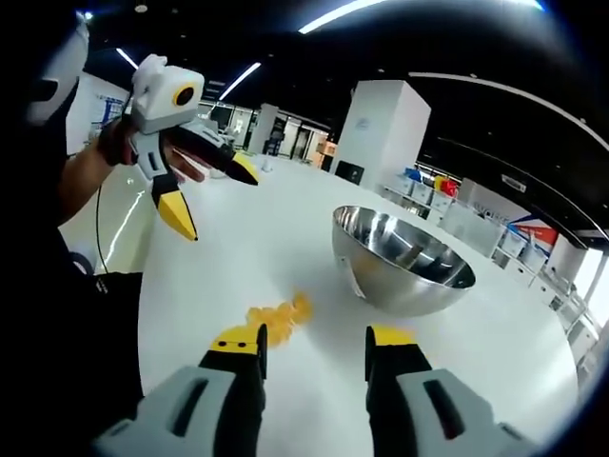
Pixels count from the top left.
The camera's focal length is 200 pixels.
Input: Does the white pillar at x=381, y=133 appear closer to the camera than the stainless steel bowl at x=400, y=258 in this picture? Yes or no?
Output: no
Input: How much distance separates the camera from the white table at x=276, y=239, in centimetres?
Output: 33 cm
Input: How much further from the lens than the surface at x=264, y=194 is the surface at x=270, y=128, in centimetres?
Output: 515 cm
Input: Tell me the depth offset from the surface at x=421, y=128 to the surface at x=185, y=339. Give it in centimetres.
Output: -275 cm
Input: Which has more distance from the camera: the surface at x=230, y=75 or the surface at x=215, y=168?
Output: the surface at x=230, y=75
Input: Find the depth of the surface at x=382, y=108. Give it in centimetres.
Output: 257 cm
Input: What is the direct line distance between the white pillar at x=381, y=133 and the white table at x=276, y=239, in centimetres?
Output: 291 cm
